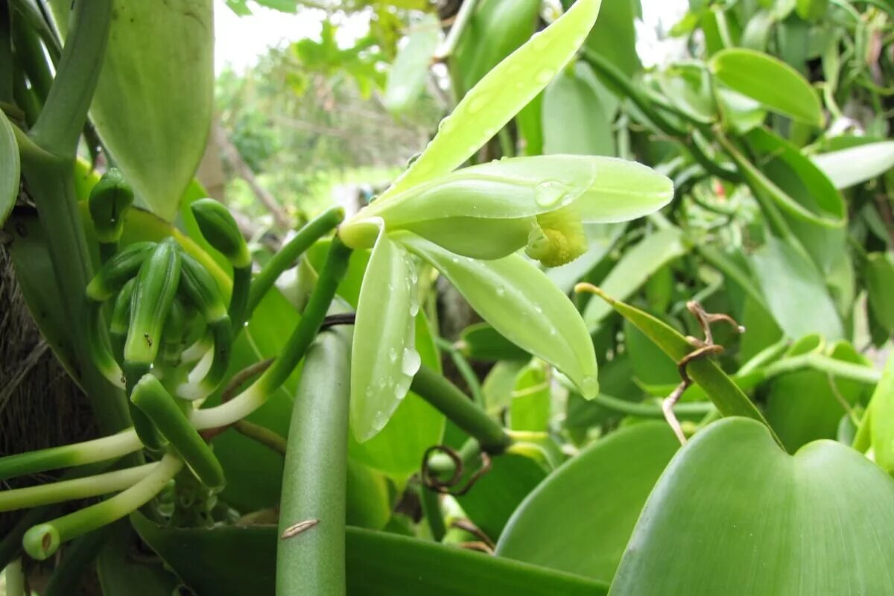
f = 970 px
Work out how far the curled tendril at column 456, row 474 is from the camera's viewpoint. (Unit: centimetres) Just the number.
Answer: 22.6
